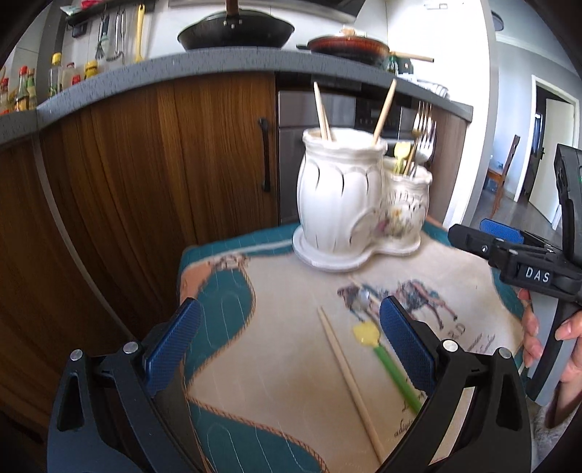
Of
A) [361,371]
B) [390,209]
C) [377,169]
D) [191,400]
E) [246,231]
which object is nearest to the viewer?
[191,400]

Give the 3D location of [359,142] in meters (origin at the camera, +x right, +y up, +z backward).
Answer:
(0.079, 0.107, -0.222)

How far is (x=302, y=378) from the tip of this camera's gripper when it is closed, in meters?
0.09

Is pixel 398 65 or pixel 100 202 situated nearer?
pixel 100 202

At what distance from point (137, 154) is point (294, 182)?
13.03 inches

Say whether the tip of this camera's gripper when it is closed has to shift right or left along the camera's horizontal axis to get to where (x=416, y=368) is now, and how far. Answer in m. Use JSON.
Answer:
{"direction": "right", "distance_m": 0.050}

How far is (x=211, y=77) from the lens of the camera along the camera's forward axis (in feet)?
0.95

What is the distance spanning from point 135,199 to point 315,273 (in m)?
0.34

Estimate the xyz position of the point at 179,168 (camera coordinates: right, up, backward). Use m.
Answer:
(-0.193, 0.125, -0.353)

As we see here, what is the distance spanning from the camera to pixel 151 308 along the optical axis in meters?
0.47

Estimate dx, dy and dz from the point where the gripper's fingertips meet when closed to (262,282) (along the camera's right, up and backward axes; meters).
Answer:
(-0.028, -0.014, -0.117)

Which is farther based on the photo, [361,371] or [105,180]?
[105,180]

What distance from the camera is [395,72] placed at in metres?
0.78

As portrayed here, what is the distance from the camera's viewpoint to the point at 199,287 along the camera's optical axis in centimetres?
23.7

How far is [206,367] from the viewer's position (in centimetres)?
16.1

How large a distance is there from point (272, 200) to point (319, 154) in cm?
29.9

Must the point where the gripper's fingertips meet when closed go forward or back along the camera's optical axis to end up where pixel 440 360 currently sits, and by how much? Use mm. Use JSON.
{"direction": "back", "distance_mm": 73}

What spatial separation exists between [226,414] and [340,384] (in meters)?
0.10

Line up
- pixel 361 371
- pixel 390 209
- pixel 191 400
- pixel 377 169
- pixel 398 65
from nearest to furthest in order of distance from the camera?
pixel 191 400 → pixel 361 371 → pixel 377 169 → pixel 390 209 → pixel 398 65

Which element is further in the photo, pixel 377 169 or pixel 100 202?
pixel 100 202

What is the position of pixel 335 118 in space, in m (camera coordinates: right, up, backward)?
(0.108, 0.270, -0.445)

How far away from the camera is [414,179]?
213mm

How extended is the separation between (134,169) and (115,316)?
0.37 m

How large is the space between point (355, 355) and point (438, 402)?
0.15m

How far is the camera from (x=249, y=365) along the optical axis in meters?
0.17

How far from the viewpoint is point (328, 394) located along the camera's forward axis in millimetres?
147

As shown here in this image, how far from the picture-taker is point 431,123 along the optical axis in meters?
0.24
